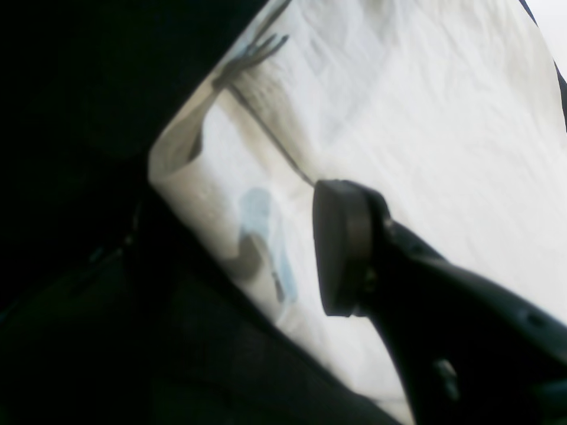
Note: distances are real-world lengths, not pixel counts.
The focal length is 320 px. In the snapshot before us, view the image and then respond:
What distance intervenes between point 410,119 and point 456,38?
0.324ft

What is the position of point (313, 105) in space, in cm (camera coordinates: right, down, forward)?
(1.4, -5.3, 16.1)

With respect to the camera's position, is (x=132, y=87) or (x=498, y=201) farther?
(x=498, y=201)

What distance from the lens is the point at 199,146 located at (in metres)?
0.12

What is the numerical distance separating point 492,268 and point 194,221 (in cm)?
22.7

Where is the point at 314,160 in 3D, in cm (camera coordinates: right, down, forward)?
(1.4, -2.5, 15.7)

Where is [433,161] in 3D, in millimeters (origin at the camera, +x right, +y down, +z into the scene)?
(96, -33, 218)

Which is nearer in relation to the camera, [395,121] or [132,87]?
[132,87]

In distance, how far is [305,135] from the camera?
0.510 ft

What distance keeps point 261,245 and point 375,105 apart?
0.11 meters

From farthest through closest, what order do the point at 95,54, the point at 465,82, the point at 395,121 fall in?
the point at 465,82, the point at 395,121, the point at 95,54

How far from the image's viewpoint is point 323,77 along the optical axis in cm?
16.9

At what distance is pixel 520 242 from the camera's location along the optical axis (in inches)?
10.84

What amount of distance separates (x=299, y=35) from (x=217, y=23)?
0.150ft

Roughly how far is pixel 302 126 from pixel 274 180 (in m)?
0.03

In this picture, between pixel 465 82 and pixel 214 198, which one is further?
pixel 465 82

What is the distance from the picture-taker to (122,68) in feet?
0.36

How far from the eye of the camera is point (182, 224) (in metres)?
0.12

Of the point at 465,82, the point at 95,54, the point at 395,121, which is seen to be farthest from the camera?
the point at 465,82

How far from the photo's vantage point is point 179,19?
0.12m

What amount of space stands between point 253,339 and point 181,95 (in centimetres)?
10.1

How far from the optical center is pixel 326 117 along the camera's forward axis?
16.6 cm

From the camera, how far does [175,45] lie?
12.3 centimetres
